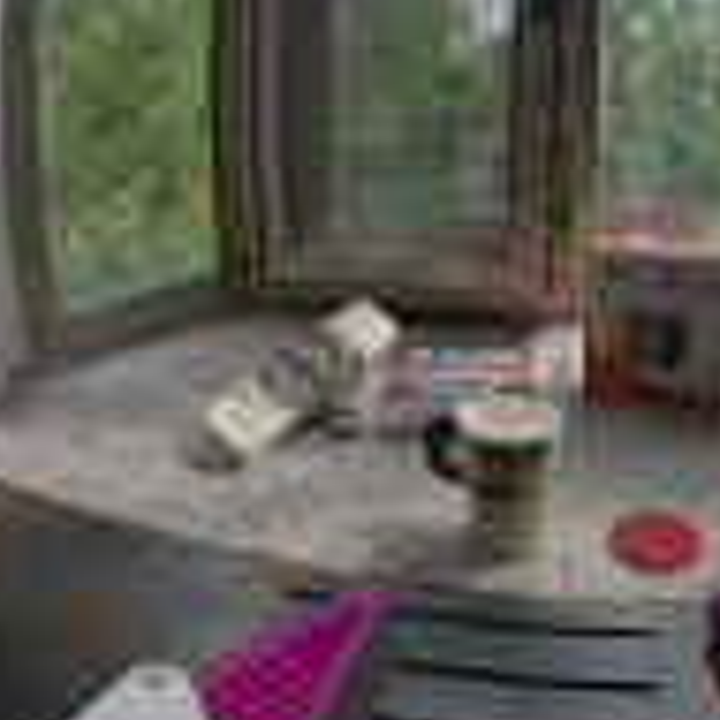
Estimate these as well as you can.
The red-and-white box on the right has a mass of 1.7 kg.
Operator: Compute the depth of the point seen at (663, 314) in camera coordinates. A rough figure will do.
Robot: ~78cm
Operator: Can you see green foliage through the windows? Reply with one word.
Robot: Yes
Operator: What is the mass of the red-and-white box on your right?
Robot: The red-and-white box has a mass of 1.7 kg.
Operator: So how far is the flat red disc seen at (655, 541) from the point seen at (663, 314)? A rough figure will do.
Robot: ~34cm
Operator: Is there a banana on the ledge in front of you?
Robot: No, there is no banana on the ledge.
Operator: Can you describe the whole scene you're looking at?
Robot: You are looking at a speckled grey ledge beneath some windows, with green foliage outside. On the ledge are a mug, a flat round red item, a bundle with white and yellow labels, a colourful flat package and a red-and-white box. Part of a magenta and grey gripper shows at the bottom, over a dark surface with black slots.
